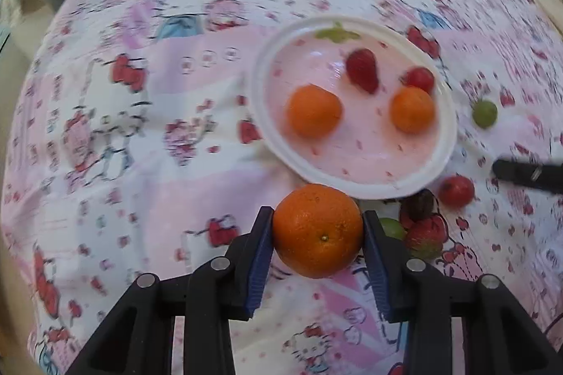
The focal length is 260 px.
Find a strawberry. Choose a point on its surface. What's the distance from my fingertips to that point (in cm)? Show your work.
Where the fingertips would meet: at (316, 217), depth ≈ 13.1 cm
Strawberry: at (360, 63), depth ≈ 23.1 cm
Ahead = object depth - fingertip depth = 23.1 - 13.1 = 10.0 cm
Right of the fingertips ≈ 4.1 cm
Down from the fingertips ≈ -11.8 cm
Distance = √(ahead² + right² + down²) = √(10.0² + 4.1² + (-11.8)²) = 16.0 cm
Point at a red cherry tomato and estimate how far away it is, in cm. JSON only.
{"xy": [457, 191], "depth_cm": 19.4}
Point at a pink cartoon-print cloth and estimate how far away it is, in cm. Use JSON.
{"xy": [140, 162], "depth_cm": 16.6}
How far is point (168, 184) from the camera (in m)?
0.161
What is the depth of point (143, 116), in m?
0.183
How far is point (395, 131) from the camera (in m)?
0.236
